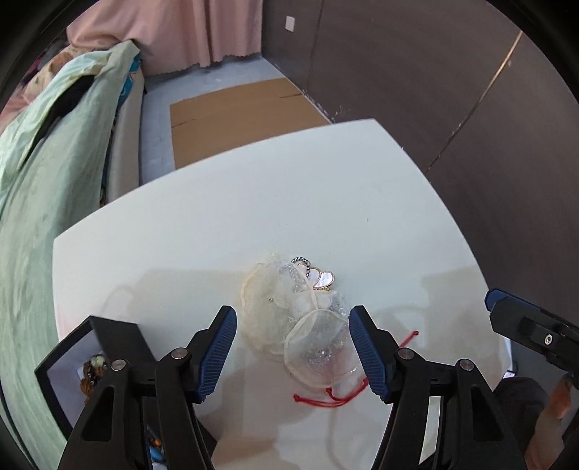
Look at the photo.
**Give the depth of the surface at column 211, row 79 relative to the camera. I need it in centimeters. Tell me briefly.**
Estimated at 98.3 centimeters.

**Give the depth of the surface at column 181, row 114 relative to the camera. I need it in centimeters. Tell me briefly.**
Estimated at 84.6 centimeters.

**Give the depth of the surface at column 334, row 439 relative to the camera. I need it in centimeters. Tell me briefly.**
Estimated at 12.2 centimeters.

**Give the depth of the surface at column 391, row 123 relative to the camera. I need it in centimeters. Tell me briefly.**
Estimated at 57.9 centimeters.

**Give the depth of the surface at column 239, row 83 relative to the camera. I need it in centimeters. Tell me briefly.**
Estimated at 96.6 centimeters.

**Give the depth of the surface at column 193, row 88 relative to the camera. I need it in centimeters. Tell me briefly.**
Estimated at 93.8 centimeters.

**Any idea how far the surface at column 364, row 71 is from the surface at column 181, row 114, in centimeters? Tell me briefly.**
~84.5 centimeters

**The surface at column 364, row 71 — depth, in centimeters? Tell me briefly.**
Around 54.7 centimeters.

